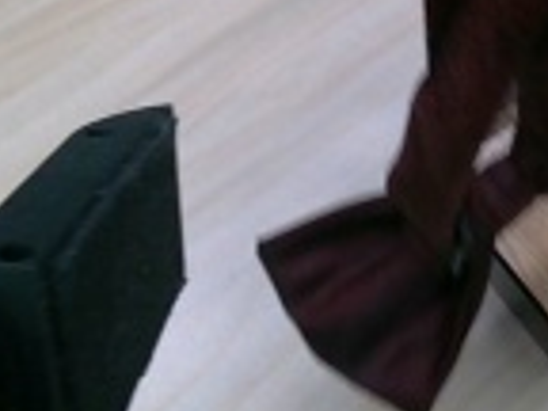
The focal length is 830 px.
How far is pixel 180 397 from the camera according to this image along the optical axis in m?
0.264

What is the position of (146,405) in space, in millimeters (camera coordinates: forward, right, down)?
(265, -38, 61)

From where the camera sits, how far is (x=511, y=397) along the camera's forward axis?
24.4 cm

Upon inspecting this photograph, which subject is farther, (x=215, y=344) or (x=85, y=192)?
(x=215, y=344)

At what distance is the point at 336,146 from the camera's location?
0.930ft

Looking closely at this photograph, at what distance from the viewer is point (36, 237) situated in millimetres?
77

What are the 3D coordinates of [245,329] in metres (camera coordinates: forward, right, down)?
(0.267, -0.008, 0.039)

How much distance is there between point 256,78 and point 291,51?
16 mm

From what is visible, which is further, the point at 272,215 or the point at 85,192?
the point at 272,215

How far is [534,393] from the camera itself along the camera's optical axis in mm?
242

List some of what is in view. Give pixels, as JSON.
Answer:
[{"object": "dark red bow tie", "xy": [538, 70]}]

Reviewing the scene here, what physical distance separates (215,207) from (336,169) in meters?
0.043

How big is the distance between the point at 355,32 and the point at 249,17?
41 millimetres

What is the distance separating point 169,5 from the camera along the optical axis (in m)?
0.317

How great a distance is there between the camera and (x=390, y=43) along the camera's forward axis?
11.55 inches

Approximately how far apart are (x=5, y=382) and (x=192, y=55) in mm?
240

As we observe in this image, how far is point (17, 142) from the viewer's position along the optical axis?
30.7 cm
